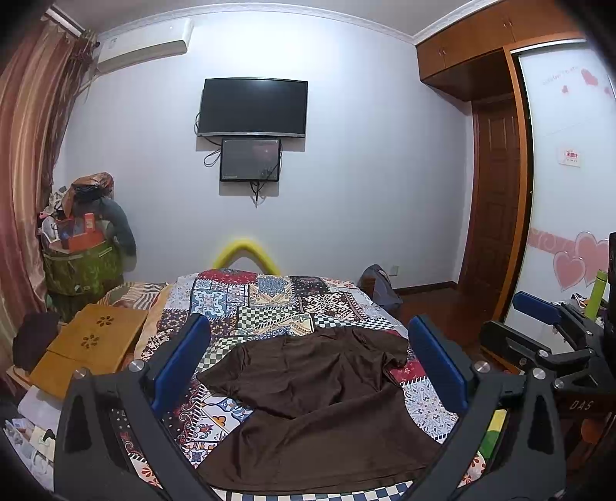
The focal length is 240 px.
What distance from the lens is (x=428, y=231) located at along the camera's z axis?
2.00 m

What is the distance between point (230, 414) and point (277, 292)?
23.09 inches

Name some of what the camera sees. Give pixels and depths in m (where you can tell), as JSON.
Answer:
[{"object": "patchwork bedspread", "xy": [269, 304], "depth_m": 0.833}, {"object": "wardrobe", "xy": [569, 185]}, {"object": "dark brown T-shirt", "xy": [316, 401], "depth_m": 0.358}, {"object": "wooden lap table", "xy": [89, 347]}]

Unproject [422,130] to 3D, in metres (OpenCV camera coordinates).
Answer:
(1.000, -1.036, 1.730)

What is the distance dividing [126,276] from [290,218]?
1386 millimetres

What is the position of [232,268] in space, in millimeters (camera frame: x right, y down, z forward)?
(-549, 142, 1644)

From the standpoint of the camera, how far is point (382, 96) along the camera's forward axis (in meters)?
1.58

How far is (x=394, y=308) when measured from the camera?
1.60 metres

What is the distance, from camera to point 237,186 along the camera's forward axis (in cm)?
152.2

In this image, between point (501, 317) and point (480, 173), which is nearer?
point (501, 317)

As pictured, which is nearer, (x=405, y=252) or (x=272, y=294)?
(x=272, y=294)

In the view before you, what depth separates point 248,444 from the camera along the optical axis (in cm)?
24.7

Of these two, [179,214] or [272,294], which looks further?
[179,214]

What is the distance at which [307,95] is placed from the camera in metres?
1.40

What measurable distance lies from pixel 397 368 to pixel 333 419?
0.713 feet

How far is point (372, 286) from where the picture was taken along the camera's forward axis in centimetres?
121.8

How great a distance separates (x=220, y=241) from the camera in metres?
1.58

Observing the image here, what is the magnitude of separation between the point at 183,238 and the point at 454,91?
8.896 feet
